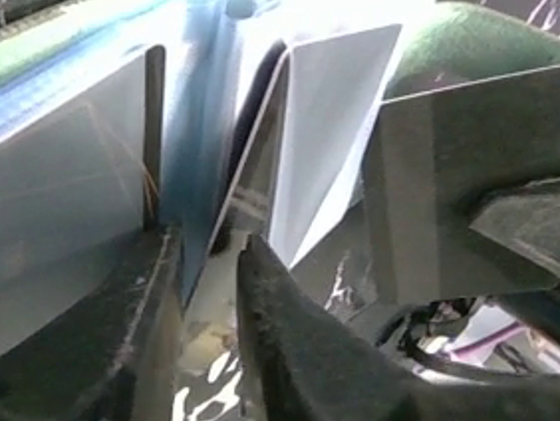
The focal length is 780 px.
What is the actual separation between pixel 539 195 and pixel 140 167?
11.9 centimetres

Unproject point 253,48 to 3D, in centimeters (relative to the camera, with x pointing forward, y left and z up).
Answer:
(12.4, 0.4, 2.6)

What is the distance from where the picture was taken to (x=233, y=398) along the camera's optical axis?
10.34 inches

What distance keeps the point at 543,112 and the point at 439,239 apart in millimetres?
48

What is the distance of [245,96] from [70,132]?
0.03 m

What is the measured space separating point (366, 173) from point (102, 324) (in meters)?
0.12

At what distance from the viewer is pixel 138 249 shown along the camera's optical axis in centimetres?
13.0

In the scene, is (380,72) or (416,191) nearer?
(380,72)

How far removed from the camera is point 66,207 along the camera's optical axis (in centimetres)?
11.4

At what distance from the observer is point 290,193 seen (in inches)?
6.39

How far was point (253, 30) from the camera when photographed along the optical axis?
12.1cm

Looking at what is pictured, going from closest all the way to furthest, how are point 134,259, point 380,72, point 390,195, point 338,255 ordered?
point 134,259 < point 380,72 < point 390,195 < point 338,255

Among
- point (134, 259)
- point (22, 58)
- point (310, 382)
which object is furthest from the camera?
point (134, 259)

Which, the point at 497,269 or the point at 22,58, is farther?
the point at 497,269

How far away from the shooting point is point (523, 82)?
18.8 centimetres

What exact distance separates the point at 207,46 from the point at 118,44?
1.9 centimetres

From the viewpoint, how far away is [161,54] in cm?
11.5

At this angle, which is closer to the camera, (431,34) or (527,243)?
(431,34)

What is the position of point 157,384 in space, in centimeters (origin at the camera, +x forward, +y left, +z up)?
(10.3, 1.6, -2.3)

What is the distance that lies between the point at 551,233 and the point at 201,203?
110 millimetres

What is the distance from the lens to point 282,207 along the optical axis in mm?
163

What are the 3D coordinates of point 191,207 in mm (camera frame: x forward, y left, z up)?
(144, 16, 1)

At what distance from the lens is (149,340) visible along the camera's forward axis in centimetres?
9.3
